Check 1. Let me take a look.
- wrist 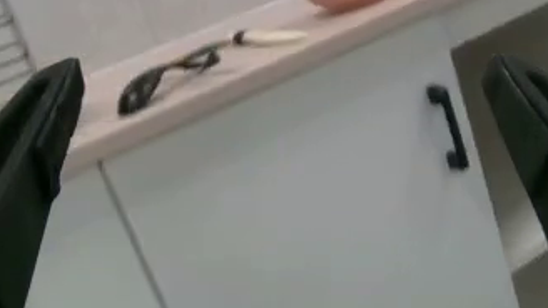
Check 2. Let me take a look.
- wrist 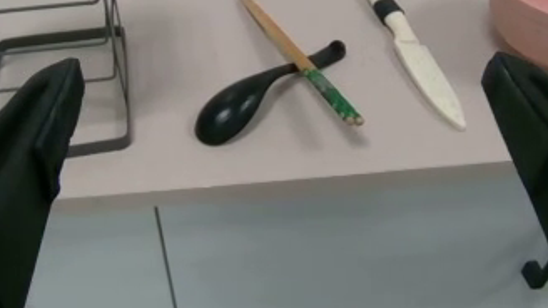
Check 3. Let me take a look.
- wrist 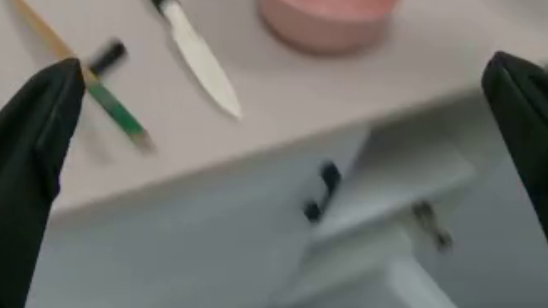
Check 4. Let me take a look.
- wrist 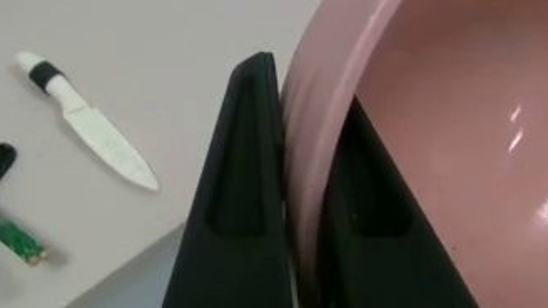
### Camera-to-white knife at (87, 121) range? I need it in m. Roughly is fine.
0.45 m

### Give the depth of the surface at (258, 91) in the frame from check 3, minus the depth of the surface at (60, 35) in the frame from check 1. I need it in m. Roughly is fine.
-0.51 m

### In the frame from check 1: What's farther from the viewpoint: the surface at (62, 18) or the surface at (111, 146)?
the surface at (62, 18)

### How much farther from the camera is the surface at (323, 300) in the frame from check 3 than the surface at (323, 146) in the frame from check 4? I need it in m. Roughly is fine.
1.13 m

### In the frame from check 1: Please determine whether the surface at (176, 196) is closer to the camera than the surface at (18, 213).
no

